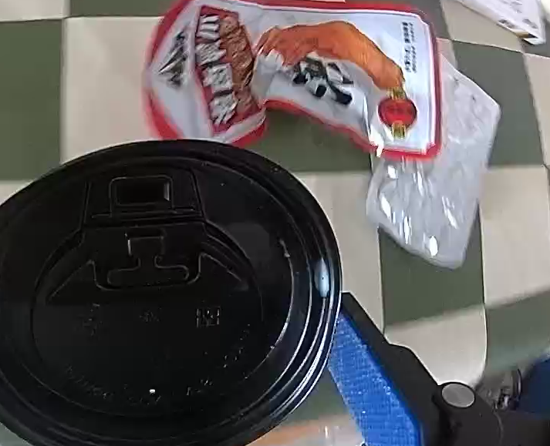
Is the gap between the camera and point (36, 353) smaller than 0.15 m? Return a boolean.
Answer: true
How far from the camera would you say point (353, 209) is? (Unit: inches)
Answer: 10.2 in
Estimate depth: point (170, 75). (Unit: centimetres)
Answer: 23.1 cm
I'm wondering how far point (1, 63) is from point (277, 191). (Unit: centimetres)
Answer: 18.9 cm
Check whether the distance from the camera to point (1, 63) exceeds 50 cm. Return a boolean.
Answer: false
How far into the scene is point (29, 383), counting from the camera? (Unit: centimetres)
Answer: 8.0 cm
